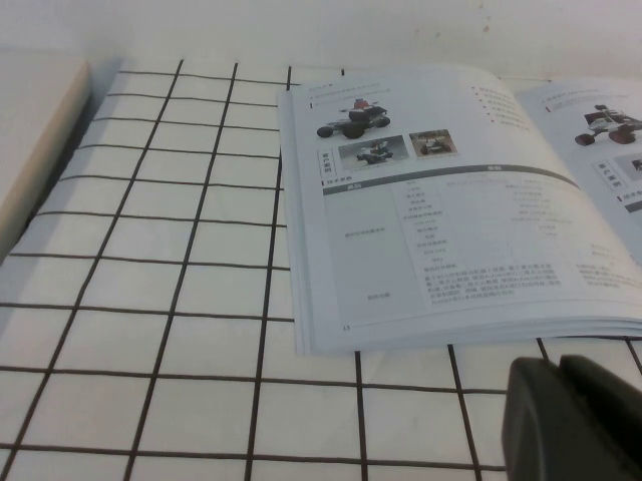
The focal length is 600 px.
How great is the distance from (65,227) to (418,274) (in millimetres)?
216

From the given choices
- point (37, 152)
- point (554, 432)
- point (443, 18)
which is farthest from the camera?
point (443, 18)

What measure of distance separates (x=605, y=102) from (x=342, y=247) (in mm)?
292

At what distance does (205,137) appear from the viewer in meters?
0.467

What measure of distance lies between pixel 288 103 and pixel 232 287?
22.3 cm

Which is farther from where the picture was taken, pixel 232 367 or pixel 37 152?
pixel 37 152

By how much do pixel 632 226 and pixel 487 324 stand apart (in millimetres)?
154

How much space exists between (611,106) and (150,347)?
16.30 inches

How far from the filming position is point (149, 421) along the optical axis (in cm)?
28.1

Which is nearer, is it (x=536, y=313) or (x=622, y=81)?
(x=536, y=313)

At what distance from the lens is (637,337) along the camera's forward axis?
0.334 metres

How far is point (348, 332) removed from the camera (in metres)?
0.321

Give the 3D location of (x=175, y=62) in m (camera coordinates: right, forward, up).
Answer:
(-0.130, 0.556, 0.170)

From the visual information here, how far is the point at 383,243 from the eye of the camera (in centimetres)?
36.3

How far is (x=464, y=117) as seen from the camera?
45.8 centimetres

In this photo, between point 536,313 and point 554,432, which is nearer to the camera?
point 554,432

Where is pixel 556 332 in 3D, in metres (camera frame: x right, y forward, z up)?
(0.123, 0.314, -0.043)

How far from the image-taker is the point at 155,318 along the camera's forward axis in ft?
1.073

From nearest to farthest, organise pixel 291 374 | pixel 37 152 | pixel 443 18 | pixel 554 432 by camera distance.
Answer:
pixel 554 432 → pixel 291 374 → pixel 37 152 → pixel 443 18

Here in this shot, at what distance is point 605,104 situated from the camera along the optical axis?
0.506 meters

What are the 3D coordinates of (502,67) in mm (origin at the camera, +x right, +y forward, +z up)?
(174, 575, 171)

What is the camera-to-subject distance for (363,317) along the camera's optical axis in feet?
1.070

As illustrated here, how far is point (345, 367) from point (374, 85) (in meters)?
0.285
